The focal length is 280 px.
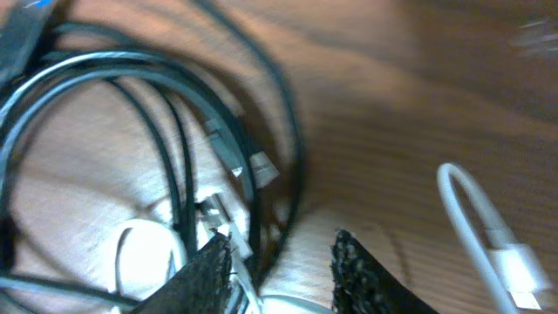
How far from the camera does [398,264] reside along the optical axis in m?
0.124

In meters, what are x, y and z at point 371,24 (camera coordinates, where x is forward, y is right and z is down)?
(0.117, 0.040, -0.055)

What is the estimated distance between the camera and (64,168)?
13.1 centimetres

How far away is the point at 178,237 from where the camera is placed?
0.127 metres

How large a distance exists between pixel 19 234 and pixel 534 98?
23.9 cm

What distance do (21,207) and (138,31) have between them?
101 millimetres

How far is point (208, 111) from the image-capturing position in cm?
12.1

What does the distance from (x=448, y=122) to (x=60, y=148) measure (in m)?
0.174

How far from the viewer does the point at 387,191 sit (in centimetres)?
12.2

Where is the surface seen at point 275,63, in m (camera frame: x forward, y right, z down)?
(0.121, -0.001, -0.040)

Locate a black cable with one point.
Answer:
(175,114)

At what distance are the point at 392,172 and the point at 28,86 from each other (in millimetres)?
165

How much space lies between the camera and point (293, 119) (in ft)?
0.402

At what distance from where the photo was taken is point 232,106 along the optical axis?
0.124 metres

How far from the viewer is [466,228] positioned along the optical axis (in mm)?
121
